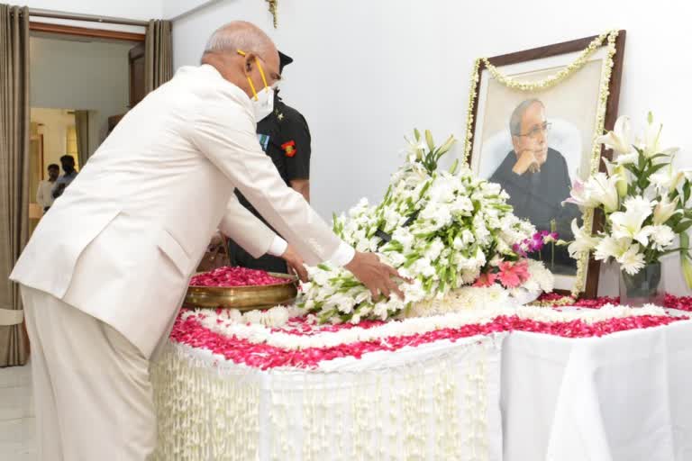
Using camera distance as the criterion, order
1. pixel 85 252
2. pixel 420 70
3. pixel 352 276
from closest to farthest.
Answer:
1. pixel 85 252
2. pixel 352 276
3. pixel 420 70

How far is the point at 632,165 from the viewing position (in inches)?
94.3

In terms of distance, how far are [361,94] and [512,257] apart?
168cm

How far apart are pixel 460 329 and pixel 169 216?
774 mm

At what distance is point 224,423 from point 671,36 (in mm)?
1804

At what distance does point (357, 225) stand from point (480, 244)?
0.40m

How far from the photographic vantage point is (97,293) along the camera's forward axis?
6.10ft

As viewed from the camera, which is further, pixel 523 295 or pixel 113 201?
pixel 523 295

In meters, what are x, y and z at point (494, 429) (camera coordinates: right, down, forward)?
(0.37, 0.50, 2.00)

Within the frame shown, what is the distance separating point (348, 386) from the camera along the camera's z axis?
1.75 m

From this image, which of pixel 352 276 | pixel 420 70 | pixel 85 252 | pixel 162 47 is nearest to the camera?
pixel 85 252

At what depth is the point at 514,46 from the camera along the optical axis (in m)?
3.00

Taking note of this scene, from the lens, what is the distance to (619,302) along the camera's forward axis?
96.5 inches

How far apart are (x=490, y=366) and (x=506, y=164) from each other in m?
1.10

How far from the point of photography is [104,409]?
6.28 ft

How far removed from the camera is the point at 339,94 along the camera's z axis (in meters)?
4.11

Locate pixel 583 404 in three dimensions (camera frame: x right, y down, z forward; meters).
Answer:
(0.56, 0.41, 1.85)

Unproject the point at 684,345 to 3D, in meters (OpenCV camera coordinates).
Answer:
(0.93, 0.32, 2.18)

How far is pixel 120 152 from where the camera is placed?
6.53ft

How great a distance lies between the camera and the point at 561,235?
2682 millimetres

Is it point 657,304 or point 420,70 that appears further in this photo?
point 420,70

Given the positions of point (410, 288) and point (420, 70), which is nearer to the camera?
point (410, 288)

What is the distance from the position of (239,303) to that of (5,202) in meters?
4.22
